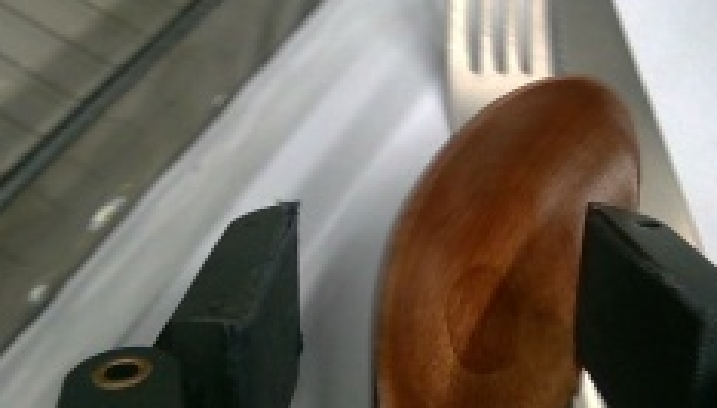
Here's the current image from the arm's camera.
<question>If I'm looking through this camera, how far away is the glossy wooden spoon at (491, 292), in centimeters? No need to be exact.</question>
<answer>Looks like 9 cm.</answer>
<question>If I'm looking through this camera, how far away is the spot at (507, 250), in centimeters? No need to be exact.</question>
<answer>Looks like 9 cm.</answer>
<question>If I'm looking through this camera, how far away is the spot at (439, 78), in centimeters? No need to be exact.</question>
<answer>Looks like 15 cm.</answer>
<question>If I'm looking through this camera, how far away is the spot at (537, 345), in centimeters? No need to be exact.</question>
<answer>Looks like 9 cm.</answer>
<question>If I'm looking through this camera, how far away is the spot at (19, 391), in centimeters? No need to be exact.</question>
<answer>Looks like 11 cm.</answer>
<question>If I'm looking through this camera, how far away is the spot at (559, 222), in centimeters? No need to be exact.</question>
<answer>Looks like 10 cm.</answer>
